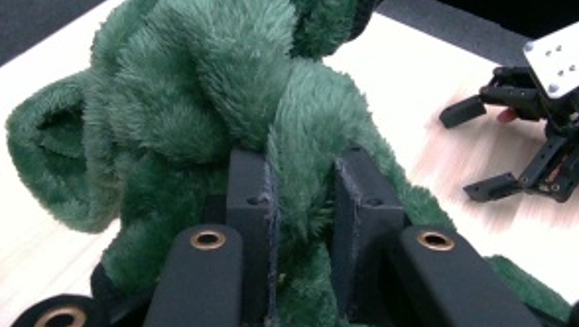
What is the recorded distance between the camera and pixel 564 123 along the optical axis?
35.0cm

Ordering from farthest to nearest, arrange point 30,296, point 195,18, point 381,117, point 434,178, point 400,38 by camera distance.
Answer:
point 400,38
point 381,117
point 434,178
point 30,296
point 195,18

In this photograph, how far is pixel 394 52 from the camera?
0.50 metres

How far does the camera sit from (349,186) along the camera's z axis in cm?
8.4

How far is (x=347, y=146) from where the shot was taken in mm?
97

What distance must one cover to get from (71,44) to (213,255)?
489mm

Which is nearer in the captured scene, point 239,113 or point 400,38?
point 239,113

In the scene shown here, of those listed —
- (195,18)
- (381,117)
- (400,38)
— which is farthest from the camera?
(400,38)

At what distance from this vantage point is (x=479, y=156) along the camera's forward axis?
16.86 inches

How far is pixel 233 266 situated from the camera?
62 mm

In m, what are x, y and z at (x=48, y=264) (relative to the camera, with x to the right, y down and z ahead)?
(-0.188, 0.079, 0.321)

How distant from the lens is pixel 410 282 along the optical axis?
2.64 inches

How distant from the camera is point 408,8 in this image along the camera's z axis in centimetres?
156.1

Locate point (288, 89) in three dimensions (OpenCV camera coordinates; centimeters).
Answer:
(0.0, -1.6, 9.1)

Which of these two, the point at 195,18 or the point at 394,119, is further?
the point at 394,119

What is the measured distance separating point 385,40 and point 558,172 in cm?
24.4

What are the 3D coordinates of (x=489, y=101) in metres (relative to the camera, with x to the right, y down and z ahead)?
(0.186, -0.059, 0.411)

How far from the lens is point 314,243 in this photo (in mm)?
93

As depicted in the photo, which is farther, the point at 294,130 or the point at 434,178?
the point at 434,178

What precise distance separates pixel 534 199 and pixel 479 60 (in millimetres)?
185

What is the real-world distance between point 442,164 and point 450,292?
0.38m

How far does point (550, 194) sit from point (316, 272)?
325 millimetres

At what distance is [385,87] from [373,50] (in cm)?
6.0
